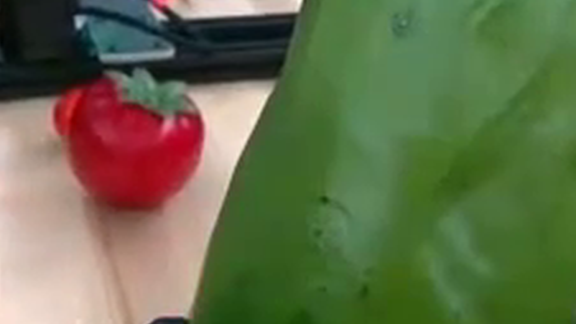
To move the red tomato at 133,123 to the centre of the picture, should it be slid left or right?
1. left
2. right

2.

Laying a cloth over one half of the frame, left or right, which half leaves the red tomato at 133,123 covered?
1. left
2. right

1.

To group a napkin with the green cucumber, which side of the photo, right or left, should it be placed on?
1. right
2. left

1.

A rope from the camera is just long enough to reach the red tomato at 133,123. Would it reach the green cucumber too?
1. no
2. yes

2.

